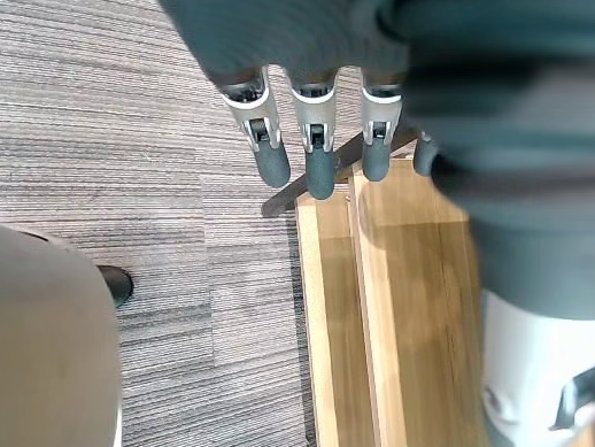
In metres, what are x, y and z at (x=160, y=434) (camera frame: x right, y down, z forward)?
(-0.197, 0.308, 0.515)

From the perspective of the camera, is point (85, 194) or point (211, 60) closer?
point (211, 60)

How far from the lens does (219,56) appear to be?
85 mm

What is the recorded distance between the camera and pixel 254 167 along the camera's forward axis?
0.621 metres

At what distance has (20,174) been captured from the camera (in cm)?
50.2

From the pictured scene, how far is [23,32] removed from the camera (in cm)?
52.6

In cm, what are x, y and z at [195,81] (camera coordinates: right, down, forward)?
(-16.2, -23.1, 60.2)

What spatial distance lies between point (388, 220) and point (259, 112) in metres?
0.261

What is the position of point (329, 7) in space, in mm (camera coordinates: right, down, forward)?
(6, -40, 66)

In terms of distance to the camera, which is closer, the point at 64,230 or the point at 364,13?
the point at 364,13

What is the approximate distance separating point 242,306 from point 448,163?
54.9cm

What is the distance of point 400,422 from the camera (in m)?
0.344

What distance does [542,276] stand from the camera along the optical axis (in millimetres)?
61

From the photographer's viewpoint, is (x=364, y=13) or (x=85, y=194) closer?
(x=364, y=13)

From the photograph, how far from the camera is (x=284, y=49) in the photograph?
0.263 feet

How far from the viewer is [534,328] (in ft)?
0.219

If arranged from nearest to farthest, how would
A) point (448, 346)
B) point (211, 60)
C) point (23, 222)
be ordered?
point (211, 60)
point (448, 346)
point (23, 222)

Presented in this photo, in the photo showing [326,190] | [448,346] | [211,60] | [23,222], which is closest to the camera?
[211,60]

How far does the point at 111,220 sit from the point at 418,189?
1.404ft

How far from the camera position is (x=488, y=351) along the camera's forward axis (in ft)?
0.259

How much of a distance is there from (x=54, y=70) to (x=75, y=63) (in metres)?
0.028

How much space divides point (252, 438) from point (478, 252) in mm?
607

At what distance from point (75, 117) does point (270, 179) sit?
0.483m
